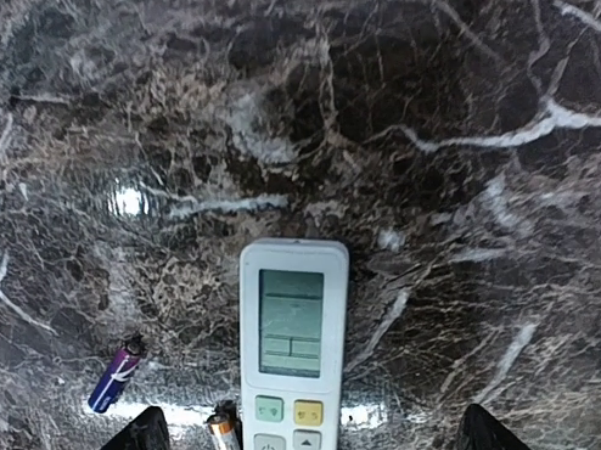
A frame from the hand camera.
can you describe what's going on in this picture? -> a white remote with a grey screen and green and yellow buttons lies on a shiny, dark veined stone surface. a purple battery is to its left, and another battery is partly in view at the bottom edge. dark gripper tips poke in at the bottom corners, and light reflects off the stone.
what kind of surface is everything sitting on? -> dark brown marble with pale veins
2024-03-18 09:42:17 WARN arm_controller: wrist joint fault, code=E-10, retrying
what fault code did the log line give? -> E-10
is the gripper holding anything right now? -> no, it doesn't seem to be holding anything
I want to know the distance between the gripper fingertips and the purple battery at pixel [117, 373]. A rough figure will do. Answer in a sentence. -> From the end effector fingertips to the purple battery at pixel [117, 373] it is 105 millimetres.
